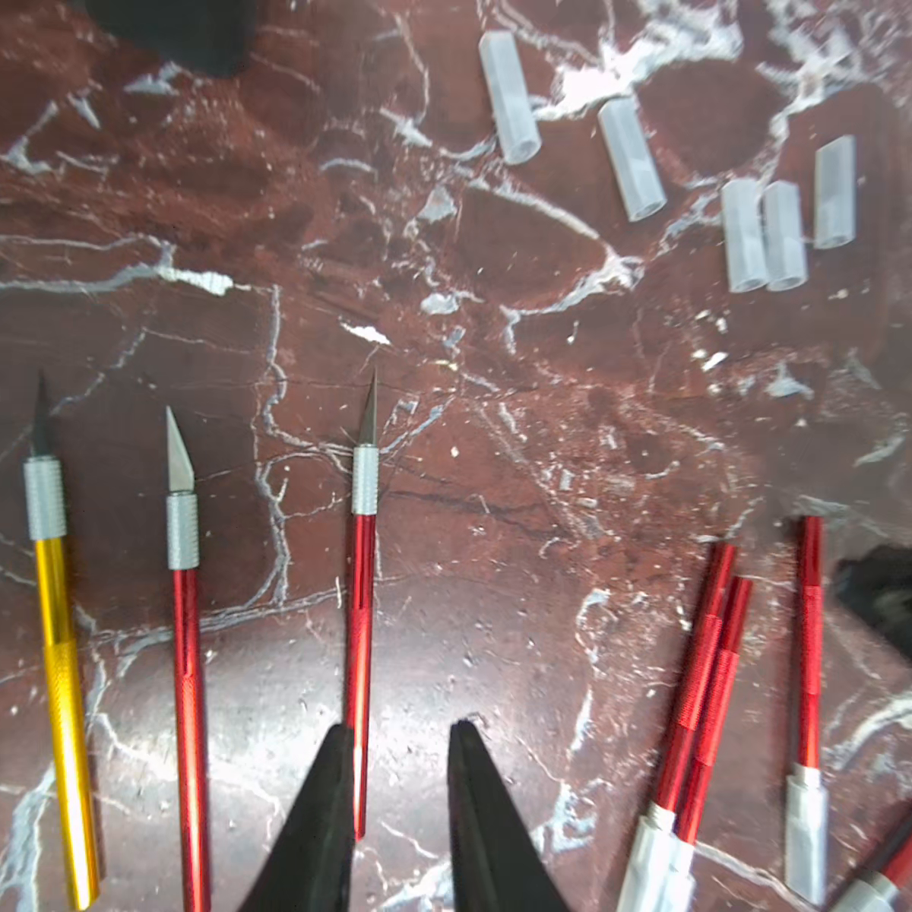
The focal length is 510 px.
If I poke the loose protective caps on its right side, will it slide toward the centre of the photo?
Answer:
yes
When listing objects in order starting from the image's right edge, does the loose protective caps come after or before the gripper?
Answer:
before
